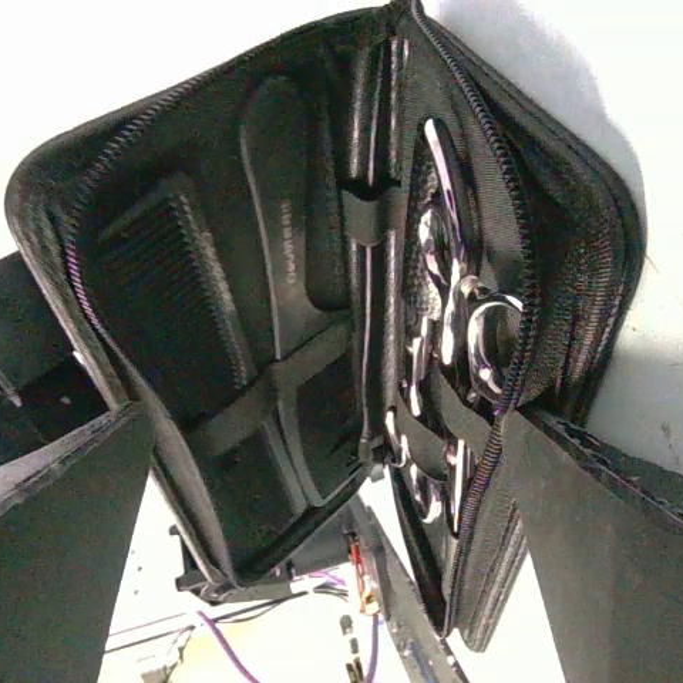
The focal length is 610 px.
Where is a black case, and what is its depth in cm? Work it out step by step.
Location: (211, 214)
Edge pixels: (99, 387), (587, 147)
Apparent size = sqrt((587 - 99)^2 + (387 - 147)^2) = 544 px
Actual size ≈ 12.3 cm
Distance = focal length * actual size / apparent size = 610 * 12.3 / 544 = 13.8 cm
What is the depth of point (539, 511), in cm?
12.6
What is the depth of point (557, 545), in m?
0.117
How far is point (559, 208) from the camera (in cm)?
10.7
